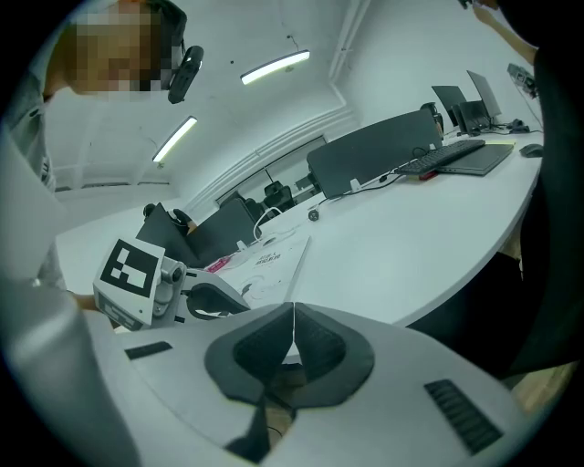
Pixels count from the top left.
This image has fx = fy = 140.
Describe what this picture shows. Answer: A fisheye view over a gripper's dark jaws shows an office with a long white desk, dark partitions, monitors, and a person with a blurred face at the upper left.
what is distance of the point near (x=265, y=265) to the camera
Give it in m. Use a full sentence. Answer: The point near (x=265, y=265) sits 0.35 metres from the camera.
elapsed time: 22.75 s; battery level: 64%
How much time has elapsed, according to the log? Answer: 22.75 s
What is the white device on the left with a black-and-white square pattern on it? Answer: Another hand-held gripper or similar device with a fiducial marker
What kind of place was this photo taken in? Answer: It was taken in an office with white desks and ceiling lights.
